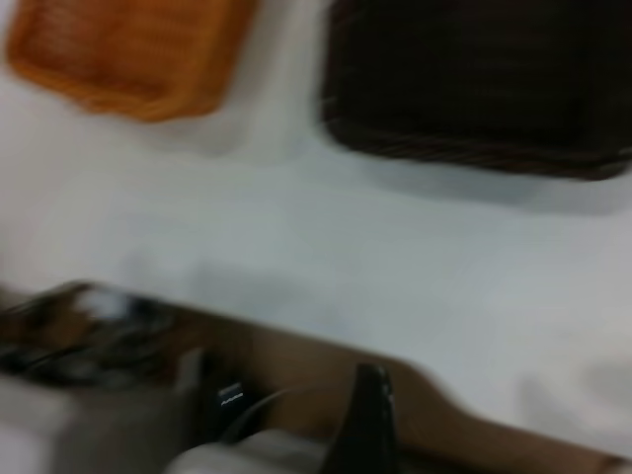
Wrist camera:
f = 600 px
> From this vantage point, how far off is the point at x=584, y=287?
0.398 m.
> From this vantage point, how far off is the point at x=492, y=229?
0.428 m.
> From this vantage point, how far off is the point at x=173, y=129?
0.551 m.
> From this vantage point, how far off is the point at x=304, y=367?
0.485 m.
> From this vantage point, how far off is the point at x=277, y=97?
0.514 m.
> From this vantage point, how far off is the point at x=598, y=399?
0.385 m.
